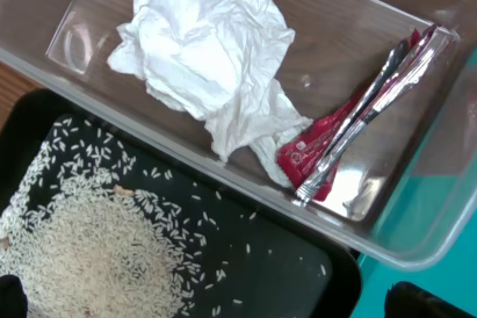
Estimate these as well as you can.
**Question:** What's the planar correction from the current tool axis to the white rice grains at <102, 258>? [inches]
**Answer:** 3.2 to the left; 4.9 down

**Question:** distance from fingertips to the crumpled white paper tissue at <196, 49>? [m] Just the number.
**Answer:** 0.208

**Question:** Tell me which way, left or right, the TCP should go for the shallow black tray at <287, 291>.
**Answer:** right

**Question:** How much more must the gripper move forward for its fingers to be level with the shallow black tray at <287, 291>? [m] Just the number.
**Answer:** 0.138

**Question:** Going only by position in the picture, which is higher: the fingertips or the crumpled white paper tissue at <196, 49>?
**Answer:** the crumpled white paper tissue at <196, 49>

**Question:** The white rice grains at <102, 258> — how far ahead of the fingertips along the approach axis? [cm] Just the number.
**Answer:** 16.3

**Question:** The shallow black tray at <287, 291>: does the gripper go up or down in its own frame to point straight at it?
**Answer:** down

